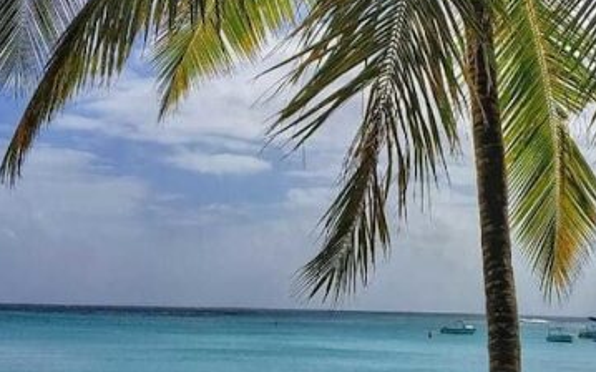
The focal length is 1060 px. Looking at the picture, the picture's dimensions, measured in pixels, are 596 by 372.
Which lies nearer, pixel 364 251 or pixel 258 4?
pixel 364 251

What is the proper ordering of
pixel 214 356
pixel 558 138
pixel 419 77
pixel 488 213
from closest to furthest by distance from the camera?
pixel 419 77
pixel 488 213
pixel 558 138
pixel 214 356

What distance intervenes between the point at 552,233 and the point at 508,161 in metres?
0.71

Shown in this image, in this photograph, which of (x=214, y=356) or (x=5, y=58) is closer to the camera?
(x=5, y=58)

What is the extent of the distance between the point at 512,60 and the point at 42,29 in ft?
11.4

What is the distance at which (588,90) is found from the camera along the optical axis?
20.4 feet

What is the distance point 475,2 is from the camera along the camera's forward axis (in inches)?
196

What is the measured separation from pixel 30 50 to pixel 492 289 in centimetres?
382

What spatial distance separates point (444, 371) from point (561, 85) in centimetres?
6307

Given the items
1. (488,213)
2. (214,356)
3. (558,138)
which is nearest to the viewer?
(488,213)

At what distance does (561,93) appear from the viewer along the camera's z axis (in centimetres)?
790

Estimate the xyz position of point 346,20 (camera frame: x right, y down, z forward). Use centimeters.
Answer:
(19, -66, 420)

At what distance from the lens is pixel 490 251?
6.74 meters

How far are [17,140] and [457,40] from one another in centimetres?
323

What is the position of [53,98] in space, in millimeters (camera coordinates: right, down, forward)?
(-1509, -541, 6652)

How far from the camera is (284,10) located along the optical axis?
8.17 meters

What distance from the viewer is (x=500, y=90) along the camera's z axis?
784 cm

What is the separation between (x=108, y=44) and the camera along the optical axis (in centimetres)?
633

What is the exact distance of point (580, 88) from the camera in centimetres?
709

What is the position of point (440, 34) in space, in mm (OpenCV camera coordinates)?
(580, -617, 4273)

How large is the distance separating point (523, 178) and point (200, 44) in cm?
287

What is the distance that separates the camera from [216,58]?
29.3ft

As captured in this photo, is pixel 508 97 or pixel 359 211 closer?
pixel 359 211
